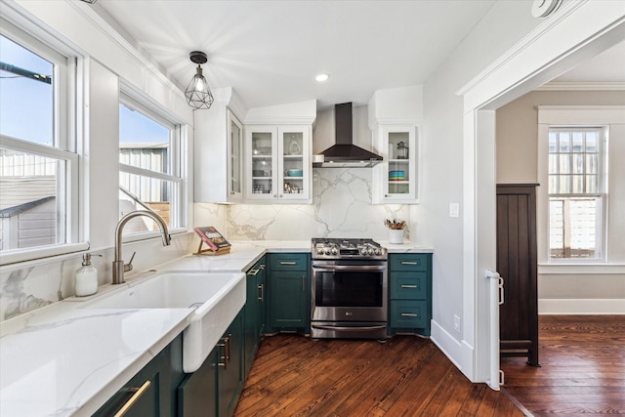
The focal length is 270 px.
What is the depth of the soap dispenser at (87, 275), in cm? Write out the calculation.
Opposite edges: (86, 252), (86, 296)
Real size ≈ 20.4 cm
Size in pixels = 296 − 252 = 44 px
Depth = focal length × real size / size in pixels = 270 × 20.4 / 44 = 125.2 cm
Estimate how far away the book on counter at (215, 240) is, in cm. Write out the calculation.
Opposite edges: (194, 228), (230, 246)
Real size ≈ 35.7 cm
Size in pixels = √((230 − 194)² + (246 − 228)²) = 40 px
Depth = focal length × real size / size in pixels = 270 × 35.7 / 40 = 241.0 cm
